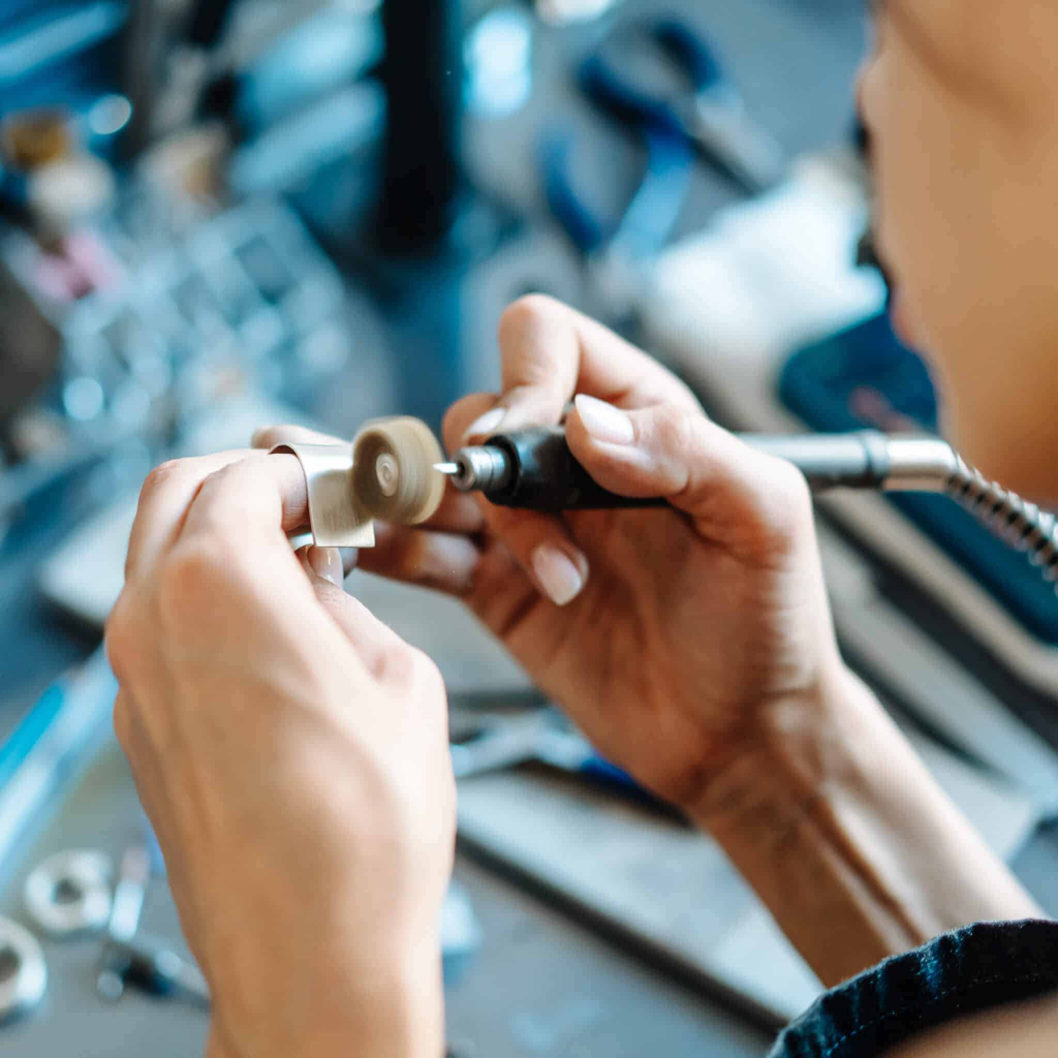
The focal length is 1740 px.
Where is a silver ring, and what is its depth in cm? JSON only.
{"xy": [70, 893], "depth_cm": 48.8}
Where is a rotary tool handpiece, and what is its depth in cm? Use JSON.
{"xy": [575, 490], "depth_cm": 42.9}
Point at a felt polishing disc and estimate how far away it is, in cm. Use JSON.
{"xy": [398, 470], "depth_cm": 38.2}
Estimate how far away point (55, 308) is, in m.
0.616
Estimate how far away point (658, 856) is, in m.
0.521
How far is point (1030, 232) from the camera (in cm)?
33.5
